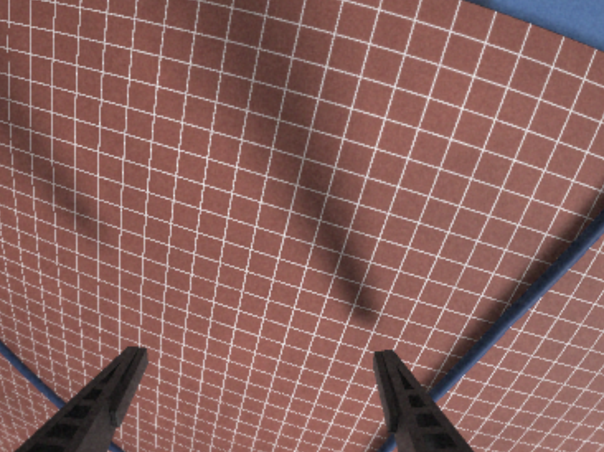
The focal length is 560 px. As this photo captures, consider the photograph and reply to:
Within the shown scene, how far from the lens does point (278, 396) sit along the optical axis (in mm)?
191

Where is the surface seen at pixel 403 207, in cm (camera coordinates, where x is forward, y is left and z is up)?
(14.1, -2.6, 0.5)

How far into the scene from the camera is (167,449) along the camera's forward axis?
0.229 metres

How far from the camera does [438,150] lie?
5.14 inches

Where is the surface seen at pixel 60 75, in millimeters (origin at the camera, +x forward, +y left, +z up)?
(141, 66, 41)

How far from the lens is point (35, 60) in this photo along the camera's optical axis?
140 mm

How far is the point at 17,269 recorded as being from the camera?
18.8 cm

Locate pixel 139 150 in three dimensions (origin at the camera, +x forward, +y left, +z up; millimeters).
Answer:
(149, 45, 20)

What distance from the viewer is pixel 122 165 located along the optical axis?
0.152m

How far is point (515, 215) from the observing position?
0.135 metres

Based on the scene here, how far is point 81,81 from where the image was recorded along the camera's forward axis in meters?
0.141

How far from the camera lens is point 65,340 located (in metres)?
0.203
